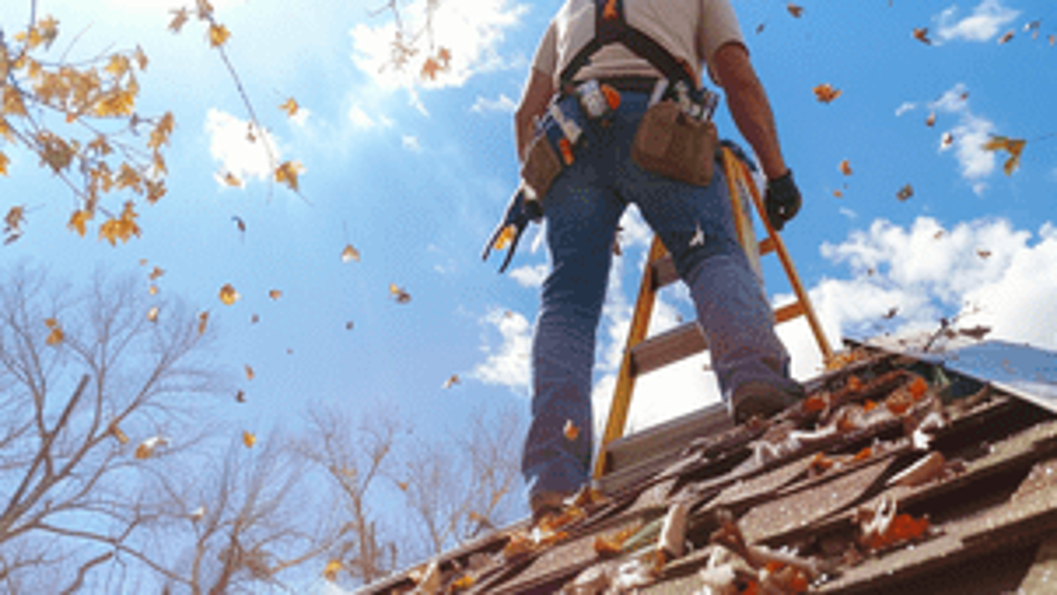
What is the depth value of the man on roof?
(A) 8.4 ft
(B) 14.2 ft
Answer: A
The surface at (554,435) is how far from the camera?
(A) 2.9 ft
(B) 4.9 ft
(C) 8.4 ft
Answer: C
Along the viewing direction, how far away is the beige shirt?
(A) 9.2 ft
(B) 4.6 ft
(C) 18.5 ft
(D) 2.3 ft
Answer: A
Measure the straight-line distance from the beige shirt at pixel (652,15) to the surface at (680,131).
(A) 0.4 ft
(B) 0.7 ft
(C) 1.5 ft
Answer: C
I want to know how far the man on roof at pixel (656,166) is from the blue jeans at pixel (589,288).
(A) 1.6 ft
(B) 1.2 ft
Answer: B
